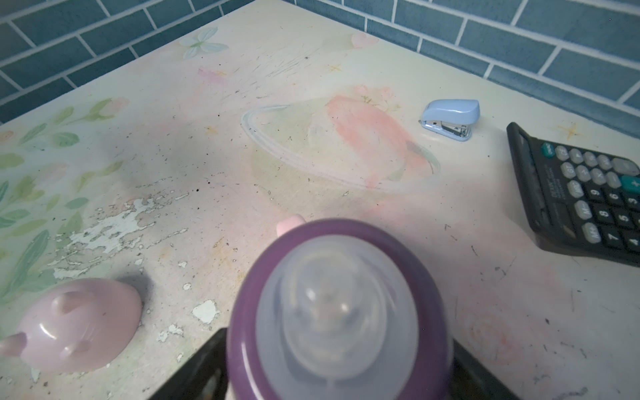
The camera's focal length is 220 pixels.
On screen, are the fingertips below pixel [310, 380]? No
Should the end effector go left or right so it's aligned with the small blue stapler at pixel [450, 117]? Right
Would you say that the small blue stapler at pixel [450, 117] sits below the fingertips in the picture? No
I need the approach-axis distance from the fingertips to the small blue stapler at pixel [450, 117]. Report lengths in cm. 22.6 cm
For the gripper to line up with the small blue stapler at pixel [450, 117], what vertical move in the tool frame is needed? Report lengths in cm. 5.8 cm up
